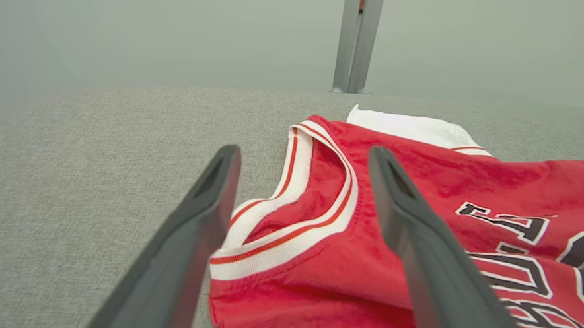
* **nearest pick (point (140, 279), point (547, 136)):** point (140, 279)
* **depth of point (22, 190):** 24.4 cm
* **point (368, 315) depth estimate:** 17.6 cm
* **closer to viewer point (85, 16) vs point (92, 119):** point (92, 119)
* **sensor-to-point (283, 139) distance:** 30.9 cm
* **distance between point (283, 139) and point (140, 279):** 25.1 cm
